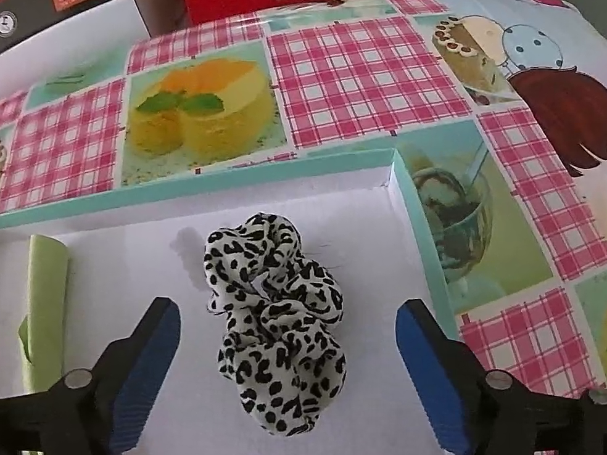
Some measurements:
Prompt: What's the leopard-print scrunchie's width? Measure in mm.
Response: around 46 mm

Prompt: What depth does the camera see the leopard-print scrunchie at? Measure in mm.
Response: around 149 mm

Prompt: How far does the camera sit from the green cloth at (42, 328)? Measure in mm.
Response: around 163 mm

